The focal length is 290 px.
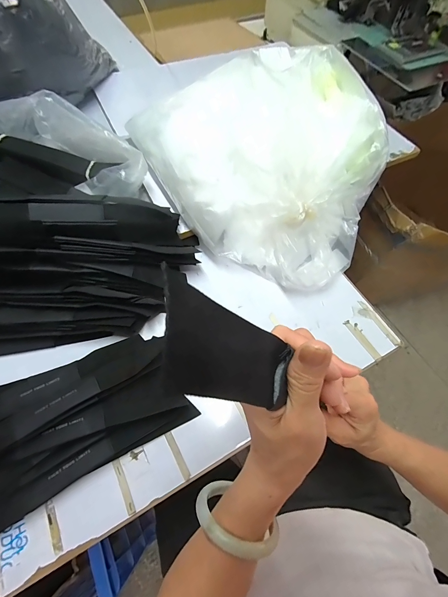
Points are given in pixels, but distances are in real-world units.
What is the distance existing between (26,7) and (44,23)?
0.03 metres

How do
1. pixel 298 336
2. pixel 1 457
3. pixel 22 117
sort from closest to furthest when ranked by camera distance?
pixel 298 336 → pixel 1 457 → pixel 22 117

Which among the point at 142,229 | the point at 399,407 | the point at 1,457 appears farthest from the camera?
the point at 399,407

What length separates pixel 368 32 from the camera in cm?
77.7

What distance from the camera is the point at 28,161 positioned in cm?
48.2

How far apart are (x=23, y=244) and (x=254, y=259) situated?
0.35m

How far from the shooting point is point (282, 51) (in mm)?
509

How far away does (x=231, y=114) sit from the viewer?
0.43 m

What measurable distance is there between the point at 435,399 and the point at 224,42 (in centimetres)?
155.3

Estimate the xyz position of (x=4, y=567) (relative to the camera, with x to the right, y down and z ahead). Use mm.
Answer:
(-243, 300, 318)

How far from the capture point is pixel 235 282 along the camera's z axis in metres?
0.51

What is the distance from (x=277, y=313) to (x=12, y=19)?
27.67 inches

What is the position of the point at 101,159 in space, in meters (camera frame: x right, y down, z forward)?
(-0.233, -0.266, 0.545)

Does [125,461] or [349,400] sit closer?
[349,400]

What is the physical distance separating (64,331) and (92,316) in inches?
1.92

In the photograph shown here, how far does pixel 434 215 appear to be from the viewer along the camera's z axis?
144.8 centimetres

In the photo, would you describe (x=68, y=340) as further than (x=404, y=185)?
No

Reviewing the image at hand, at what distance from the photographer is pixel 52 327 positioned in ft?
1.40

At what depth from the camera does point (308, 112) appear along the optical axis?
0.43 m

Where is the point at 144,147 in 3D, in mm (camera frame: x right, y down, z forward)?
(-148, -283, 536)

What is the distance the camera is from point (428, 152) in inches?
50.15

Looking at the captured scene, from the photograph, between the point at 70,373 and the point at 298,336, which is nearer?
the point at 298,336

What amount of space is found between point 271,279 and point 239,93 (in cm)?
29.8
